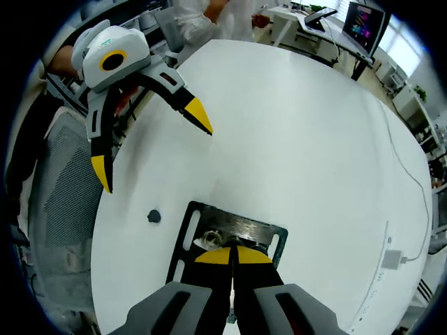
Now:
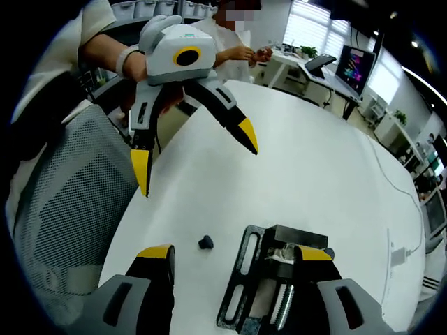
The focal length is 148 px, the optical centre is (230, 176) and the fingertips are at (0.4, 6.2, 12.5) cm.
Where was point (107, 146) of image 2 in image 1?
[82, 141]
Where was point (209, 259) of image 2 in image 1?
[156, 231]
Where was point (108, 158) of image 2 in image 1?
[85, 149]
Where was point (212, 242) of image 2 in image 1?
[160, 215]
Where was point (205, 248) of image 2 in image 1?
[152, 221]
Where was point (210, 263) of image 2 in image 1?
[157, 235]
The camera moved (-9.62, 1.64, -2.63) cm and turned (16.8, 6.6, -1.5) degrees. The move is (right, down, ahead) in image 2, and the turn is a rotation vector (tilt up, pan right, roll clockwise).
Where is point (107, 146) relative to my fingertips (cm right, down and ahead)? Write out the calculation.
Match in image 1: (82, 141)
Lens distortion: too large to triangulate
Depth by eye ≈ 16.5 cm
Right of the camera ≈ -18.6 cm
Down from the camera ≈ -4.6 cm
Offset = (right, down, depth) − fingertips = (-18.6, -4.6, 16.5) − (0.4, 6.2, 12.5) = (-19.0, -10.8, 4.0) cm
Between the fingers? no
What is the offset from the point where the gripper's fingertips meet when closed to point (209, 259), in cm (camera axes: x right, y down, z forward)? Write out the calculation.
Match in image 1: (156, 231)
Lens distortion: too large to triangulate
Depth by eye ≈ 16.4 cm
Right of the camera ≈ -2.6 cm
Down from the camera ≈ 10.3 cm
Offset = (right, down, depth) − fingertips = (-2.6, 10.3, 16.4) − (0.4, 6.2, 12.5) = (-3.0, 4.1, 3.9) cm
Between the fingers? no
